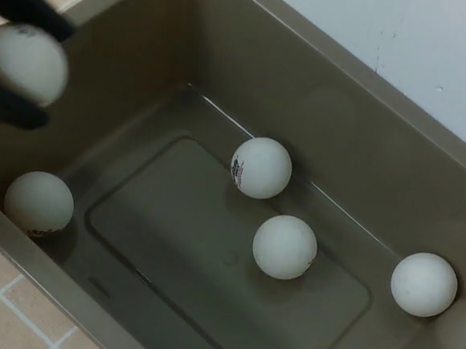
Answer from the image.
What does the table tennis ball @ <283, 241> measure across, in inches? 1.5
